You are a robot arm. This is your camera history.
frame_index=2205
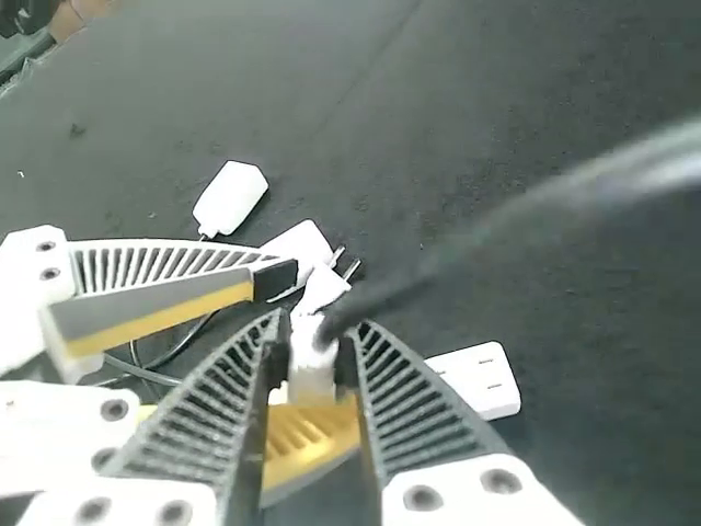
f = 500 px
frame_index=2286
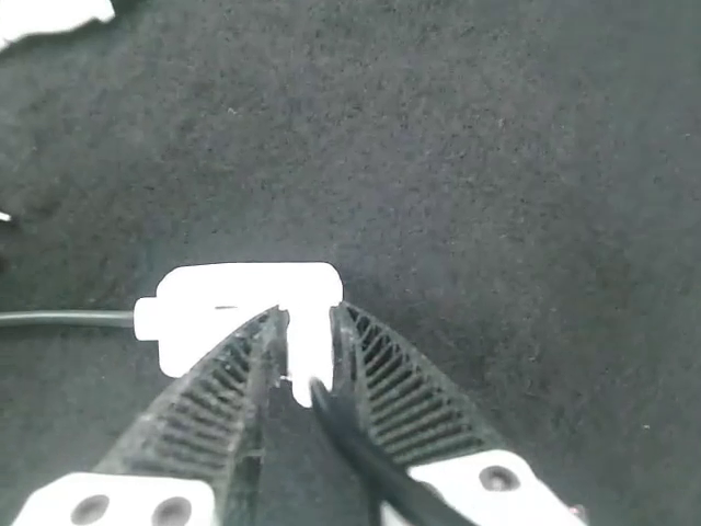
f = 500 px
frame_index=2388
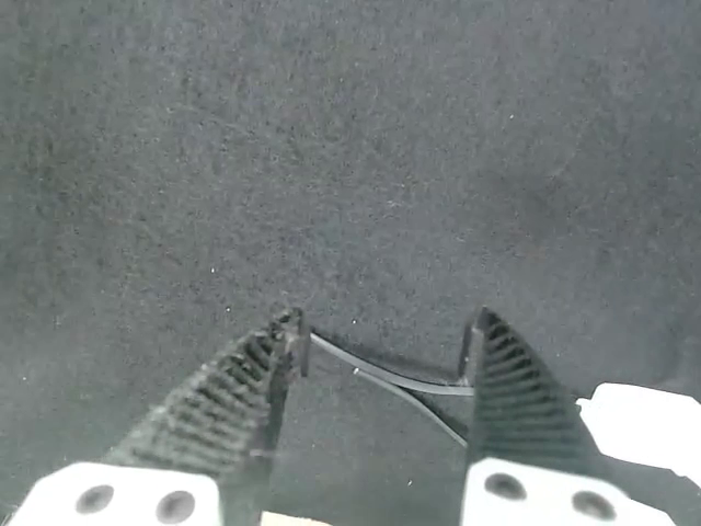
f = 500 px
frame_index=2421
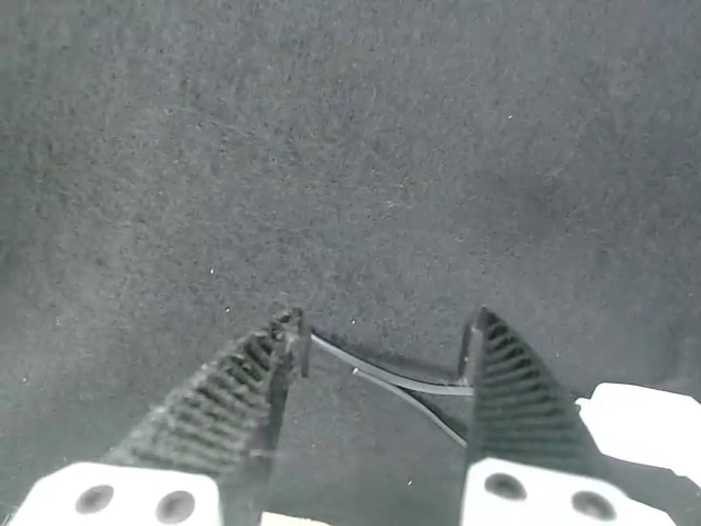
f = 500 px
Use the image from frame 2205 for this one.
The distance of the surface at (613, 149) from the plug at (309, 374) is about 26 cm.
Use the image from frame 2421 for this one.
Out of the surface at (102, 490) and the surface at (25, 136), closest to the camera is the surface at (102, 490).
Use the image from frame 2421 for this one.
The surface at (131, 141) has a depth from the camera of 19 cm.
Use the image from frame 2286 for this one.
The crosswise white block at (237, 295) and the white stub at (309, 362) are 3 cm apart.
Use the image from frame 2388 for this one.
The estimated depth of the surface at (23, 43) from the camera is 18 cm.
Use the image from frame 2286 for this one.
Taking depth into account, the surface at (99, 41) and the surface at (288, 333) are 10 cm apart.
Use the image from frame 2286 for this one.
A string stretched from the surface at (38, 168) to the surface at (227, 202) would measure 5 cm.
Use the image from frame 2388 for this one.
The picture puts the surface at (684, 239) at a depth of 21 cm.
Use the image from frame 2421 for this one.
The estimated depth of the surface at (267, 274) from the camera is 21 cm.
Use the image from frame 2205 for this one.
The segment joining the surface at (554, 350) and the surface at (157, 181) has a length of 31 cm.
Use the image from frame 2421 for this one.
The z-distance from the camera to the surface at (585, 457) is 8 cm.
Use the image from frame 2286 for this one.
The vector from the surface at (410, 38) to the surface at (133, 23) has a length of 8 cm.
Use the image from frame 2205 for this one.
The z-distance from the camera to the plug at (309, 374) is 12 cm.
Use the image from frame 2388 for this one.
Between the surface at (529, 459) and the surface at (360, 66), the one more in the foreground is the surface at (529, 459).
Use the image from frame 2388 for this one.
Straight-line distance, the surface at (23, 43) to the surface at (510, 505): 21 cm.
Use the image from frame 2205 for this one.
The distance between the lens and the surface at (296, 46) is 44 cm.
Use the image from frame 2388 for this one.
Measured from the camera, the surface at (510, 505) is 7 cm away.
